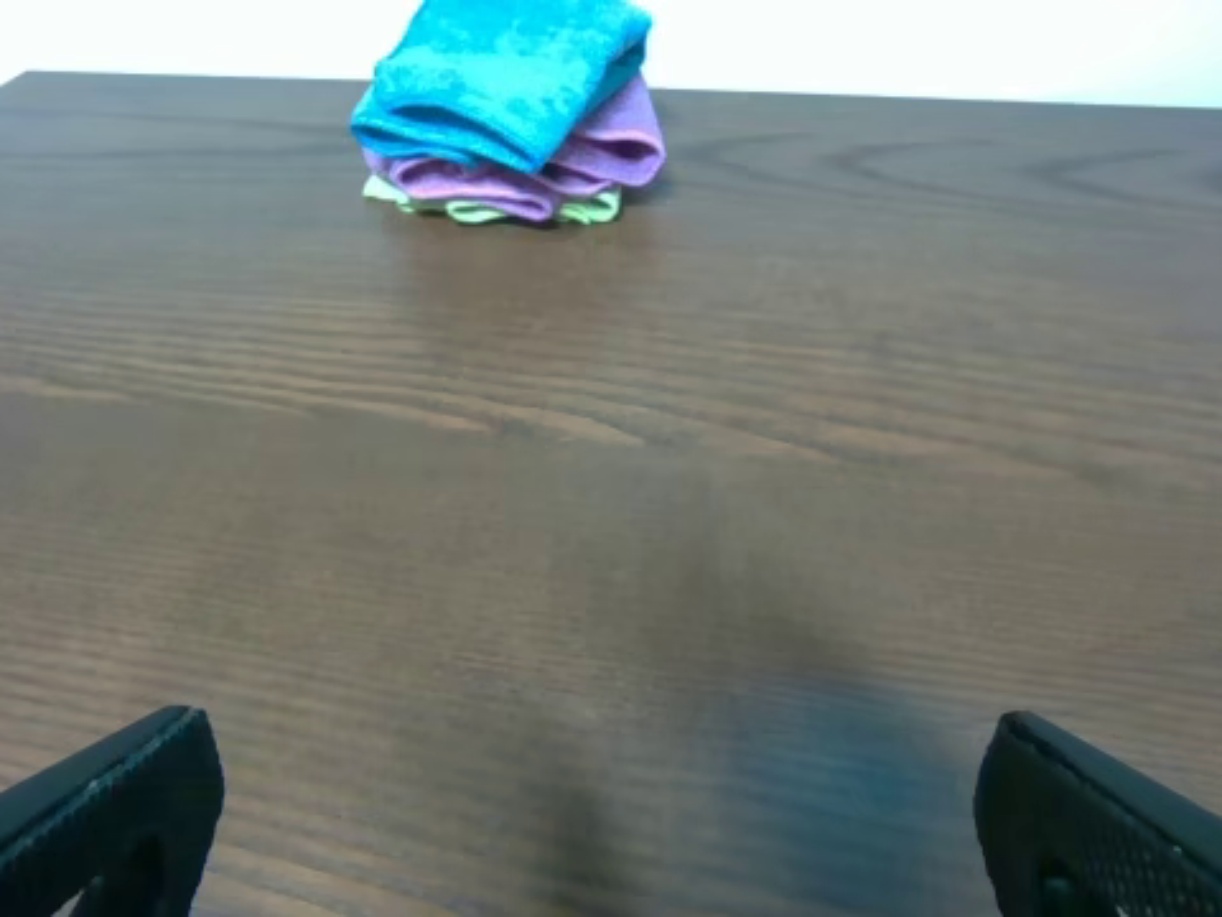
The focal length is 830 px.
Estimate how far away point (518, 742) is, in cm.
23.8
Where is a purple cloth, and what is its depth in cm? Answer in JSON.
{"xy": [612, 154], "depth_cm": 42.6}
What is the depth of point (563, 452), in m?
0.321
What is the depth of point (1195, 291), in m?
0.384
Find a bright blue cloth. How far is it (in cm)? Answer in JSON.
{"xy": [502, 67], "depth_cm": 39.0}
